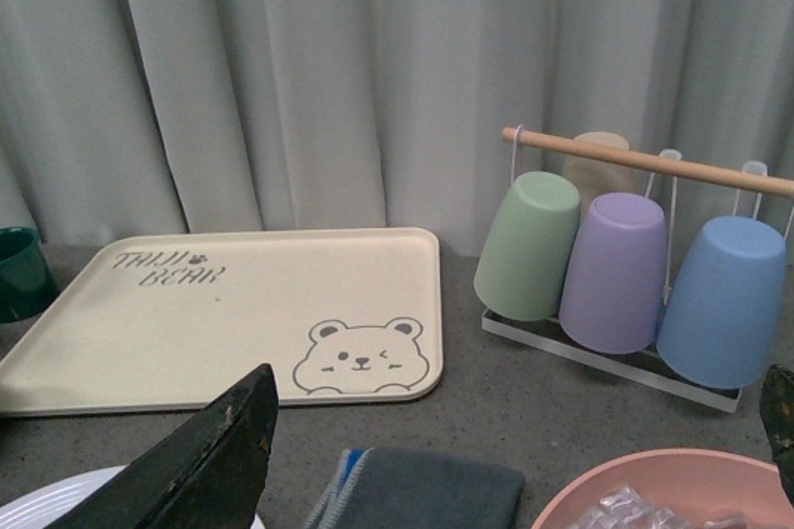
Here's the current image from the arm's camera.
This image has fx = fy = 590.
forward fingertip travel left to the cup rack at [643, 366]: 29 cm.
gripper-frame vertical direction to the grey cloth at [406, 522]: Down.
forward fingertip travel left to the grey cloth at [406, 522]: 15 cm.
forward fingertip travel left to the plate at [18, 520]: 15 cm.
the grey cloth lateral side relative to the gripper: Left.
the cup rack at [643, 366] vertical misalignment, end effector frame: 26 cm down.
